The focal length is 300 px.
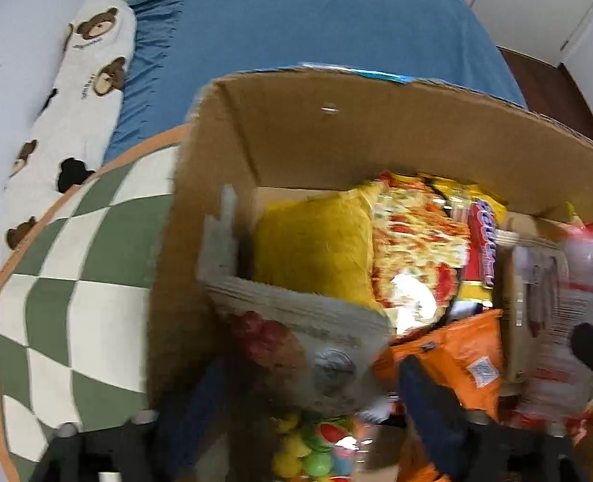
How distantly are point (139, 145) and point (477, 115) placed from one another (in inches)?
12.56

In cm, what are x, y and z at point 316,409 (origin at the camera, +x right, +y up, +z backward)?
(0.9, -8.2, -12.7)

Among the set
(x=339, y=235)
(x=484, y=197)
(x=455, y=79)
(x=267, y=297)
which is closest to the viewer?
(x=267, y=297)

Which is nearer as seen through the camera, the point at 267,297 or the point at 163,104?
the point at 267,297

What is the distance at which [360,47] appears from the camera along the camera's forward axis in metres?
0.645

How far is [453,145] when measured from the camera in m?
0.133

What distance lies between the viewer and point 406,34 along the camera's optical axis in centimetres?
64.1

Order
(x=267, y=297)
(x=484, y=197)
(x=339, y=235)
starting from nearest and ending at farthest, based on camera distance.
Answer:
(x=267, y=297)
(x=339, y=235)
(x=484, y=197)

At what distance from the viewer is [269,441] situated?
0.142m

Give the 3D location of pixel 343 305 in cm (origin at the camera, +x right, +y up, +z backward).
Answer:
(1.7, -2.3, -10.2)

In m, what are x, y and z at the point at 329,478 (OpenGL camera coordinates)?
(0.017, -0.131, -0.123)

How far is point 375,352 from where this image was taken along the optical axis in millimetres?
104

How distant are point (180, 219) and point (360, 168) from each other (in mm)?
107

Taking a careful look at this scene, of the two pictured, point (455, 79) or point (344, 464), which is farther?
point (455, 79)

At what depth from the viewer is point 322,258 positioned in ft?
0.447

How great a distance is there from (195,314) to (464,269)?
139mm

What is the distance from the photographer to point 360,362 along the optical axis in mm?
107

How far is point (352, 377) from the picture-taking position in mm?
111

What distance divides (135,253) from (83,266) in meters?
0.057

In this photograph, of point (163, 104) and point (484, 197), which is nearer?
point (484, 197)

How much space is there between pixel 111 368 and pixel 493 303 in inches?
10.77

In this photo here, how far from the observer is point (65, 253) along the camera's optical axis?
0.208 m

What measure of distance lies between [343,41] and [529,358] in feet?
2.659
